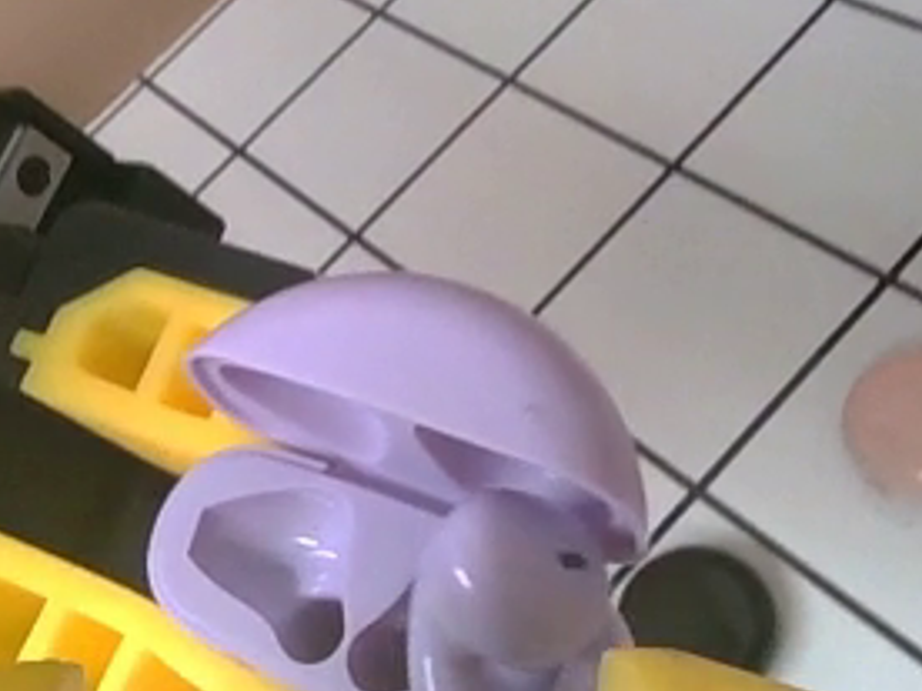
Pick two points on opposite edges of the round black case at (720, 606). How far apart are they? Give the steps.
True size ≈ 4.5 cm
Endpoints: (628, 585), (778, 620)
Size in pixels = √((778 - 628)² + (620 - 585)²) = 154 px
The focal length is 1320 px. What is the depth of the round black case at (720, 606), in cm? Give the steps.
Depth = focal length × true size / size in pixels = 1320 × 4.5 / 154 = 38.6 cm
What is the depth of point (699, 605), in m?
0.403
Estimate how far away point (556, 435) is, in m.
0.114
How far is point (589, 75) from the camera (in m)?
0.577
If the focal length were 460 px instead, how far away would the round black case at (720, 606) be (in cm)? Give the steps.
Depth = focal length × true size / size in pixels = 460 × 4.5 / 154 = 13.4 cm
